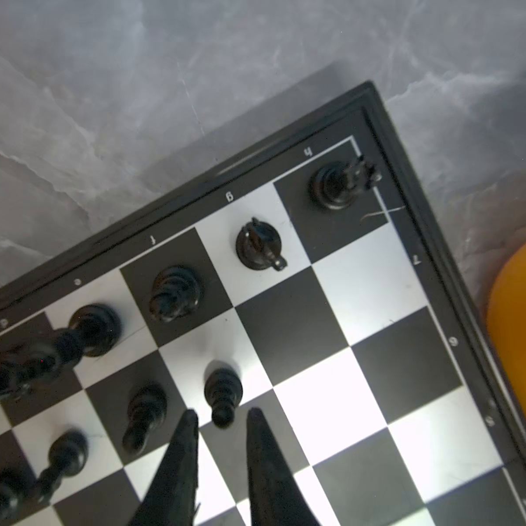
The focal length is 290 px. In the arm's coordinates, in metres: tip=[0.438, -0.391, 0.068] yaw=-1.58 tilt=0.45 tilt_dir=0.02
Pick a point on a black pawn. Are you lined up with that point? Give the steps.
Black pawn: at (222, 388)
Where the gripper would land: (220, 414)
Error right in the image ≈ 0.000 m
Error up in the image ≈ 0.003 m
Image right, in the arm's axes = (cos(yaw), sin(yaw)) = (cos(-1.58), sin(-1.58)) = (-0.009, -1.000)
Image up, in the arm's axes = (-sin(yaw), cos(yaw)) = (1.000, -0.009)
Move = error right × image right + error up × image up = 0.000 × (-0.009, -1.000) + 0.003 × (1.000, -0.009) = (0.003, 0.000) m
Goal = tip + move = (0.438, -0.391) + (0.003, 0.000) = (0.441, -0.391) m
Length of the move = √(0.003² + 0.000²) = 0.003 m
Lined up (within 0.02 m)? 0.003 < 0.02, so yes
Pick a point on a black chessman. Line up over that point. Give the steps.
Black chessman: at (147, 408)
Where the gripper would land: (220, 414)
Error right in the image ≈ -0.030 m
Error up in the image ≈ -0.004 m
Image right, in the arm's axes = (cos(yaw), sin(yaw)) = (cos(-1.58), sin(-1.58)) = (-0.009, -1.000)
Image up, in the arm's axes = (-sin(yaw), cos(yaw)) = (1.000, -0.009)
Move = error right × image right + error up × image up = -0.030 × (-0.009, -1.000) + (-0.004) × (1.000, -0.009) = (-0.004, 0.030) m
Goal = tip + move = (0.438, -0.391) + (-0.004, 0.030) = (0.434, -0.361) m
Length of the move = √((-0.004)² + 0.030²) = 0.030 m
Lined up before the move (within 0.02 m)? 0.030 ≥ 0.02, so no
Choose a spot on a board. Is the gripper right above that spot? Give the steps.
Board: at (351, 340)
Where the gripper would land: (220, 414)
Error right in the image ≈ 0.054 m
Error up in the image ≈ 0.018 m
Image right, in the arm's axes = (cos(yaw), sin(yaw)) = (cos(-1.58), sin(-1.58)) = (-0.009, -1.000)
Image up, in the arm's axes = (-sin(yaw), cos(yaw)) = (1.000, -0.009)
Move = error right × image right + error up × image up = 0.054 × (-0.009, -1.000) + 0.018 × (1.000, -0.009) = (0.018, -0.054) m
Goal = tip + move = (0.438, -0.391) + (0.018, -0.054) = (0.456, -0.445) m
Length of the move = √(0.018² + (-0.054)²) = 0.057 m
Lined up (within 0.02 m)? 0.057 ≥ 0.02, so no
